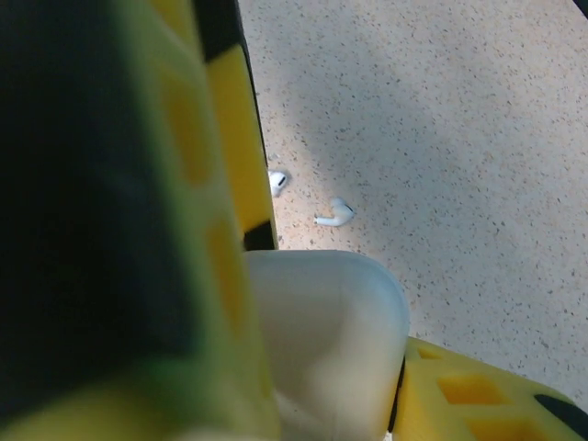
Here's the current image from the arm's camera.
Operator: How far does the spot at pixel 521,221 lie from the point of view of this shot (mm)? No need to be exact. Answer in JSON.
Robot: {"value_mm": 333}
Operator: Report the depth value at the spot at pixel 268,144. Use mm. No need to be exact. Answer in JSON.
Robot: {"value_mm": 317}
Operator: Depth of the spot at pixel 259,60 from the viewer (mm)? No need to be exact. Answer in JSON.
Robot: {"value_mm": 339}
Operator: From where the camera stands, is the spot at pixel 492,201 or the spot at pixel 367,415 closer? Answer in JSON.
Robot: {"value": "spot at pixel 367,415"}
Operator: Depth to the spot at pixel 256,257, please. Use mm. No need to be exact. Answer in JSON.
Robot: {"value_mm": 73}
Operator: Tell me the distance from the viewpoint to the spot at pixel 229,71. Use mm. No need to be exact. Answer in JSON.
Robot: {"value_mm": 80}
